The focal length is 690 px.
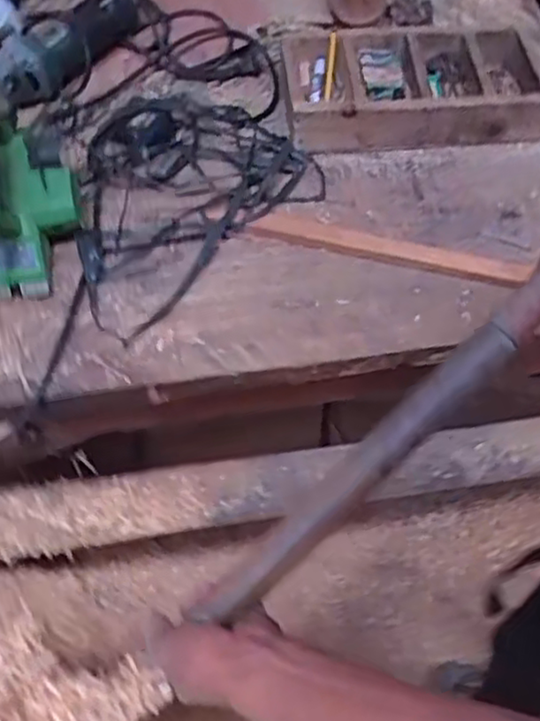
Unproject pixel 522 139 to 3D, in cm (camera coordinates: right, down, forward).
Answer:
(37.2, -32.3, 102.2)

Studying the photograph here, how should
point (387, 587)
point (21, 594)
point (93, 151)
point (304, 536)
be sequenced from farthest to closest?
point (387, 587) → point (21, 594) → point (93, 151) → point (304, 536)

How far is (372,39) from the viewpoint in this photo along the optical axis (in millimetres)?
1068

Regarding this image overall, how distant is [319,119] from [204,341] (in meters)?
0.353

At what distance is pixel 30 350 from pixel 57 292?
78 mm

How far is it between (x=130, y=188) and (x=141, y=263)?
0.138 meters

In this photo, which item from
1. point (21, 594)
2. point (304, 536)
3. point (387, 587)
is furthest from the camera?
point (387, 587)

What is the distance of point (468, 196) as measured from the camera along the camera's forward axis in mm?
960

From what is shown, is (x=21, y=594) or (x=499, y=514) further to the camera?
(x=499, y=514)

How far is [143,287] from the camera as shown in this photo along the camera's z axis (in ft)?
2.970

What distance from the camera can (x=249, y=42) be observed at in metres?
1.125

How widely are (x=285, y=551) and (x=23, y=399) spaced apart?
16.53 inches

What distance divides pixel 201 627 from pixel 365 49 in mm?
880

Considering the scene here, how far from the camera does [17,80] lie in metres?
0.996

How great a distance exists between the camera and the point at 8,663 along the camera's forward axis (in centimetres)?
55.1

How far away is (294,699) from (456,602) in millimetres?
1049

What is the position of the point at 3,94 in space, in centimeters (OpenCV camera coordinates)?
(-34.4, -34.3, 96.6)

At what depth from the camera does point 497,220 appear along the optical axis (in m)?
0.940

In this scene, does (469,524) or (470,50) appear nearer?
(470,50)

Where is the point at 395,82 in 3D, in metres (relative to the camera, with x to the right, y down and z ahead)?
(0.179, -0.390, 1.005)

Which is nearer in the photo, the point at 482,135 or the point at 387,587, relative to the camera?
the point at 482,135

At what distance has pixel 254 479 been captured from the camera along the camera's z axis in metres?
1.143

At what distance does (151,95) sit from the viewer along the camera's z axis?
1.078m
